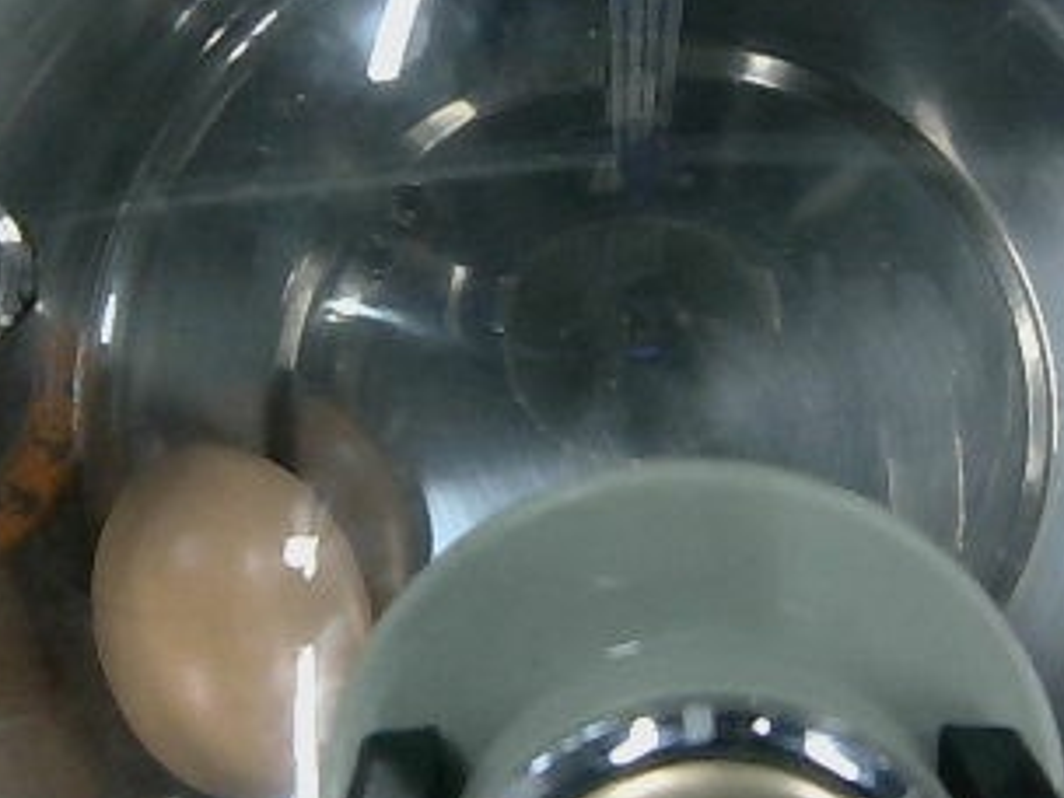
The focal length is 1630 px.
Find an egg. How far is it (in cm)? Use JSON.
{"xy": [229, 586], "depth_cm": 24.8}
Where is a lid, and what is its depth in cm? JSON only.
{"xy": [834, 33], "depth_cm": 26.3}
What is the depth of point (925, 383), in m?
0.284
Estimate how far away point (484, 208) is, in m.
0.279
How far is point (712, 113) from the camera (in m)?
0.275
